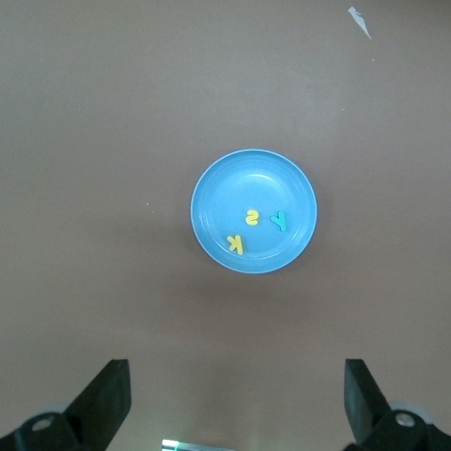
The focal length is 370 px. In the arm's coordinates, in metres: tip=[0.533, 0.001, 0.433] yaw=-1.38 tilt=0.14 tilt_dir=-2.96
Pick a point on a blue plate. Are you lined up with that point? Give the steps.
Blue plate: at (253, 199)
Going straight down, the gripper lands at: (254, 207)
Offset right in the picture: about -0.003 m
Offset up in the picture: about 0.013 m
Picture right, in the arm's axes = (cos(yaw), sin(yaw)) = (cos(-1.38), sin(-1.38)) = (0.190, -0.982)
Picture up, in the arm's axes = (-sin(yaw), cos(yaw)) = (0.982, 0.190)
Move = offset right * picture right + offset up * picture up = -0.003 * (0.190, -0.982) + 0.013 * (0.982, 0.190) = (0.012, 0.005) m
Goal = tip + move = (0.533, 0.001) + (0.012, 0.005) = (0.545, 0.006) m
Length of the move = sqrt(0.012^2 + 0.005^2) = 0.013 m
Lined up (within 0.02 m)? 0.013 < 0.02, so yes
